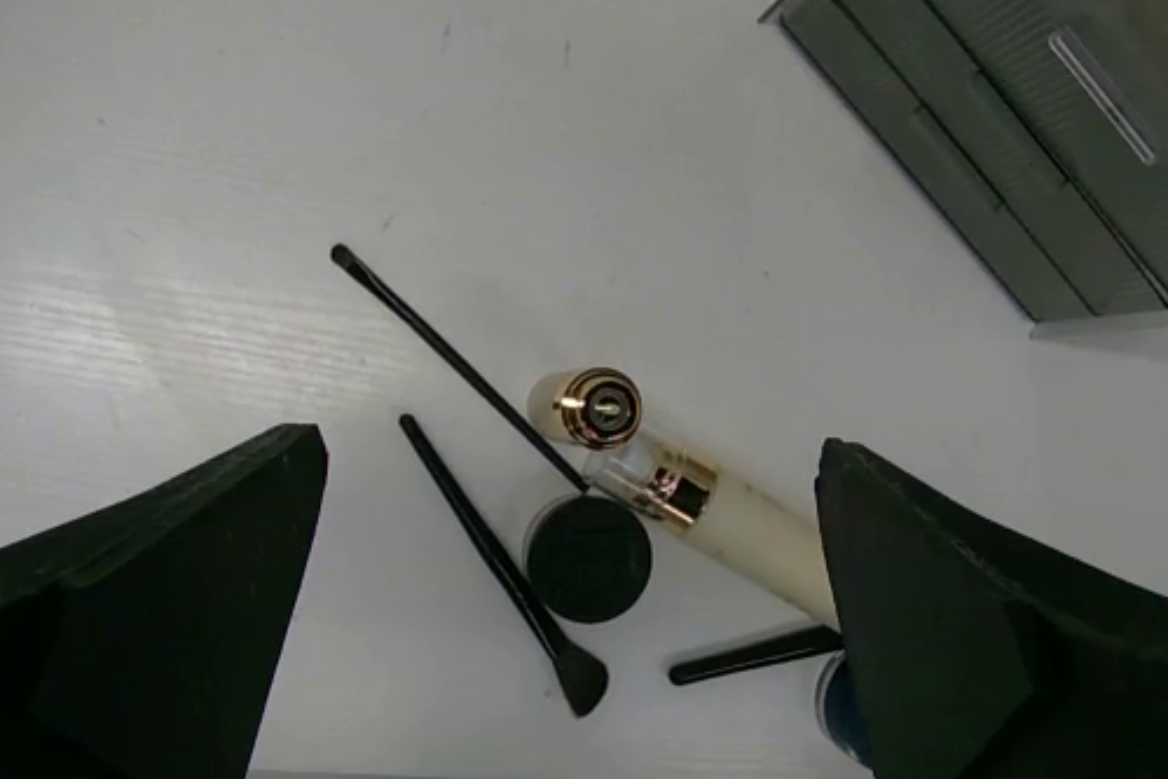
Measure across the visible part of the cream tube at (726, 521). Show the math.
Physical size ≈ 4.0 cm
Opposite edges: (708, 553), (748, 485)
Size in pixels = sqrt((748 - 708)^2 + (553 - 485)^2) = 79 px
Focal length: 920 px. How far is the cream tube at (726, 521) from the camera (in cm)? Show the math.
Distance from the camera = focal length * physical size / size in pixels = 920 * 4.0 / 79 = 46.6 cm
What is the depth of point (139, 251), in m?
0.435
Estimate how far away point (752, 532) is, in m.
0.460
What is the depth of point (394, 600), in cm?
45.3
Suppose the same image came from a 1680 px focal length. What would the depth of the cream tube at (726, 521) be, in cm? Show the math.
Distance from the camera = focal length * physical size / size in pixels = 1680 * 4.0 / 79 = 85.1 cm
